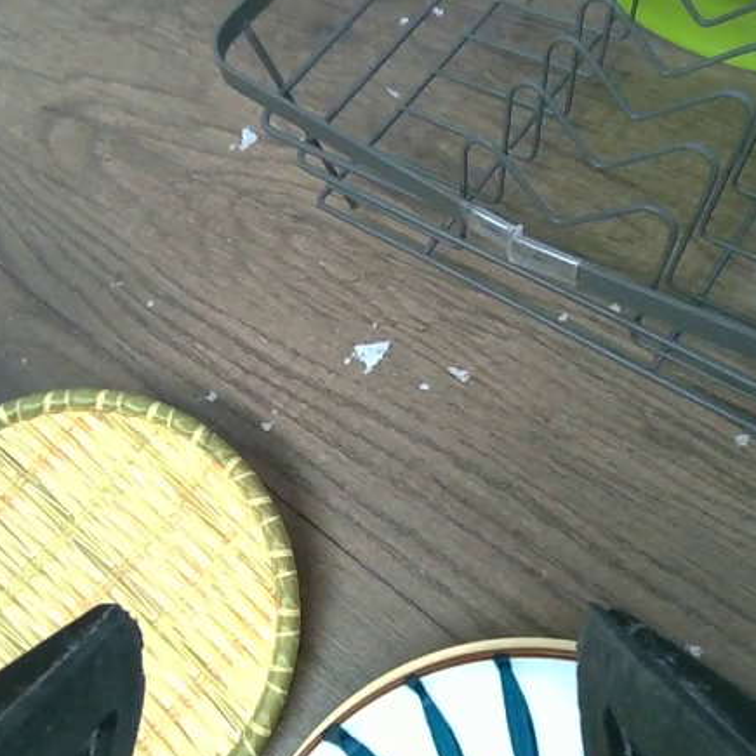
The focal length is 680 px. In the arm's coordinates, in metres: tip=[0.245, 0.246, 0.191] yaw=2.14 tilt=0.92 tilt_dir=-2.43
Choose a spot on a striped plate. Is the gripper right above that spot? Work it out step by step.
Striped plate: at (466, 734)
Spot straight below the gripper: (439, 702)
Error right in the picture ~ 0.008 m
Error up in the picture ~ -0.010 m
Picture right, in the arm's axes = (cos(yaw), sin(yaw)) = (cos(2.14), sin(2.14)) = (-0.539, 0.842)
Picture up, in the arm's axes = (-sin(yaw), cos(yaw)) = (-0.842, -0.539)
Move = error right * picture right + error up * picture up = 0.008 * (-0.539, 0.842) + (-0.010) * (-0.842, -0.539) = (0.004, 0.012) m
Target = tip + move = (0.245, 0.246) + (0.004, 0.012) = (0.249, 0.258) m
Distance to move = sqrt(0.004**2 + 0.012**2) = 0.013 m
Lined up (within 0.02 m)? 0.013 < 0.02, so yes
